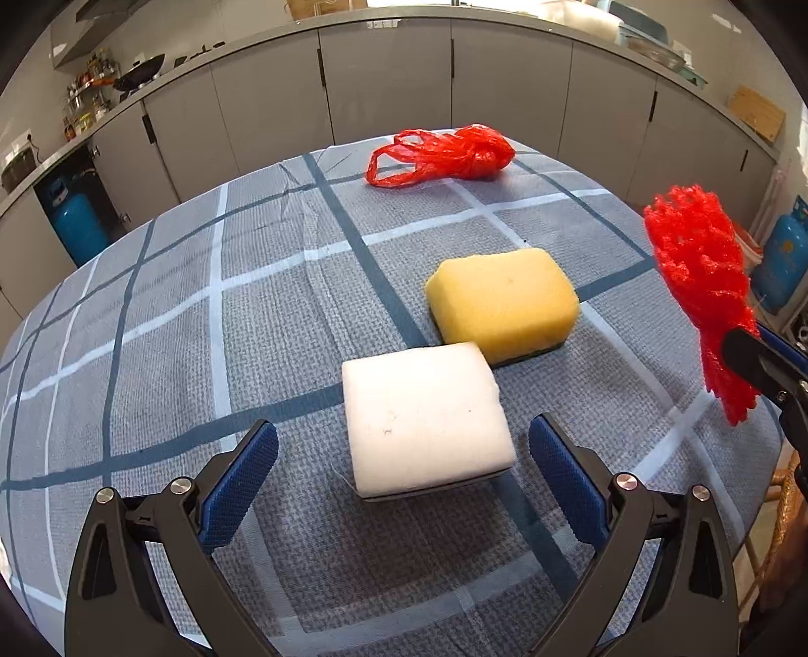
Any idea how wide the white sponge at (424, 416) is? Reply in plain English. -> Probably around 56 mm.
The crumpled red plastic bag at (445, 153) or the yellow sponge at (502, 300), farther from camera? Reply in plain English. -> Farther: the crumpled red plastic bag
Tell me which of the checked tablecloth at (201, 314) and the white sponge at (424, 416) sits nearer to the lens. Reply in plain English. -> Looks like the white sponge.
